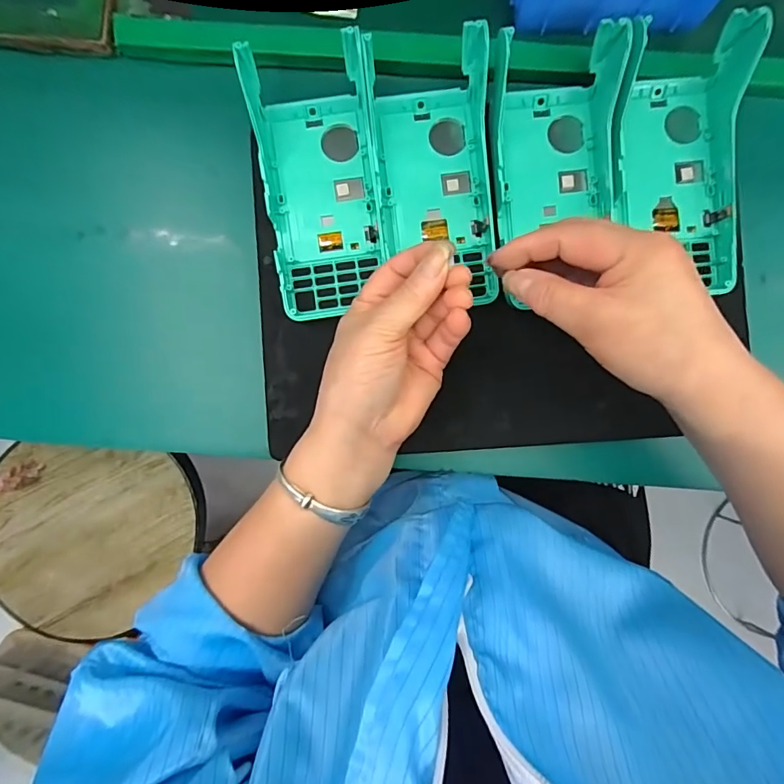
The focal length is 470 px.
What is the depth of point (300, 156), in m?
0.295
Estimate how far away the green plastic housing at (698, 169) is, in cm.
30.7
